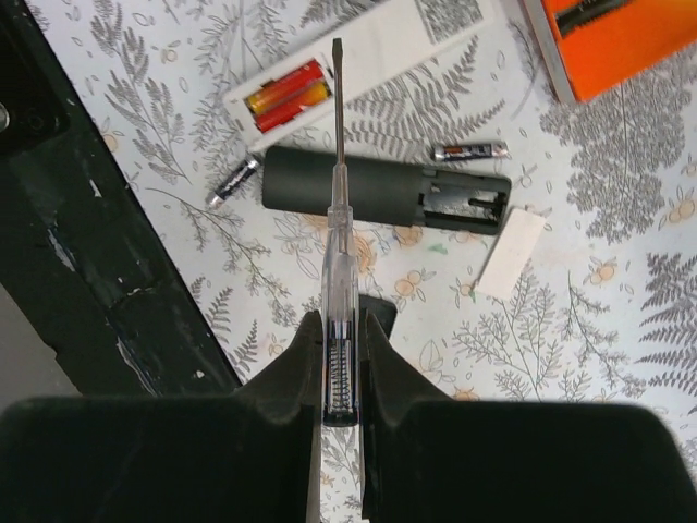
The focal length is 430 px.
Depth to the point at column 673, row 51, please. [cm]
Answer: 21.6
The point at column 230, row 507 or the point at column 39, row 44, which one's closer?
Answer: point at column 230, row 507
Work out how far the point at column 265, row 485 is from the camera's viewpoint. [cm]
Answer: 4.0
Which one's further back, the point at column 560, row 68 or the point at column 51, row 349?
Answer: point at column 51, row 349
